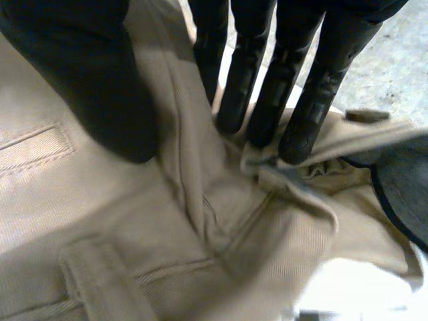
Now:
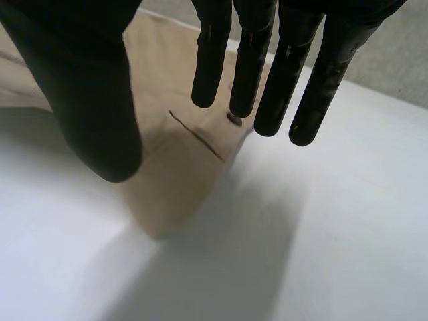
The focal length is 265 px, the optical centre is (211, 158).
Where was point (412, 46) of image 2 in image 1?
out of view
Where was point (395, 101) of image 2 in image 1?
out of view
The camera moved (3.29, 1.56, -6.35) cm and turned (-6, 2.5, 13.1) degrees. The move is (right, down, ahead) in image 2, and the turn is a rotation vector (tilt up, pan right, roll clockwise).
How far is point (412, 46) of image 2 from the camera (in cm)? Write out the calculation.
Same point in image 1: out of view, so can't triangulate
Depth by eye ~ 53.9 cm
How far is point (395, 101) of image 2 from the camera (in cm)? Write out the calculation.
Same point in image 1: out of view, so can't triangulate
Depth by eye ~ 56.5 cm
